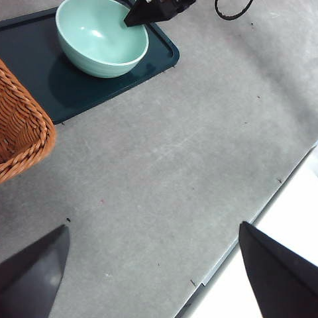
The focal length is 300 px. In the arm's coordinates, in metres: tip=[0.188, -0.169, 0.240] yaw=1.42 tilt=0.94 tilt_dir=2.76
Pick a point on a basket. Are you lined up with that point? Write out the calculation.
Basket: pixel (4, 126)
Spot straight below the gripper: (90, 298)
Offset right in the picture ~ -0.116 m
Offset up in the picture ~ 0.162 m
Picture right, in the arm's axes = (cos(yaw), sin(yaw)) = (cos(1.42), sin(1.42)) = (0.150, 0.989)
Picture up, in the arm's axes = (-sin(yaw), cos(yaw)) = (-0.989, 0.150)
Move = offset right * picture right + offset up * picture up = -0.116 * (0.150, 0.989) + 0.162 * (-0.989, 0.150) = (-0.178, -0.090) m
Goal = tip + move = (0.188, -0.169) + (-0.178, -0.090) = (0.010, -0.259) m
Length of the move = sqrt((-0.178)**2 + (-0.090)**2) = 0.199 m
Lined up (within 0.02 m)? 0.199 >= 0.02, so no
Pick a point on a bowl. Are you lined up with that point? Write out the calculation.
Bowl: pixel (101, 36)
Spot straight below the gripper: (90, 298)
Offset right in the picture ~ -0.028 m (measured parallel to the ground, though from here the point appears right of the landing spot)
Offset up in the picture ~ 0.353 m
Picture right, in the arm's axes = (cos(yaw), sin(yaw)) = (cos(1.42), sin(1.42)) = (0.150, 0.989)
Picture up, in the arm's axes = (-sin(yaw), cos(yaw)) = (-0.989, 0.150)
Move = offset right * picture right + offset up * picture up = -0.028 * (0.150, 0.989) + 0.353 * (-0.989, 0.150) = (-0.353, 0.025) m
Goal = tip + move = (0.188, -0.169) + (-0.353, 0.025) = (-0.165, -0.144) m
Length of the move = sqrt((-0.353)**2 + 0.025**2) = 0.354 m
Lined up (within 0.02 m)? 0.354 >= 0.02, so no
